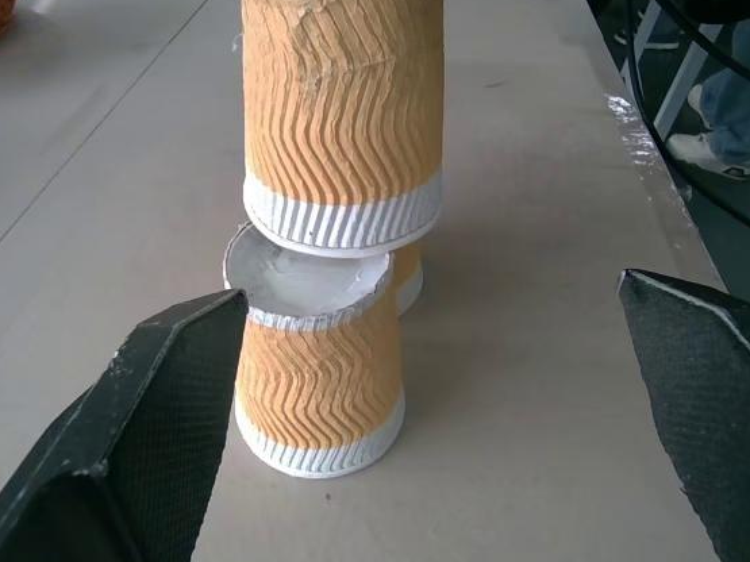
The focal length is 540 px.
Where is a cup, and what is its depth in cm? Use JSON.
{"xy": [345, 58], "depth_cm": 13.2}
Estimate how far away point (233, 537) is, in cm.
18.5
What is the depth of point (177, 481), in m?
0.070
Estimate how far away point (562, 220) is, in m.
0.306
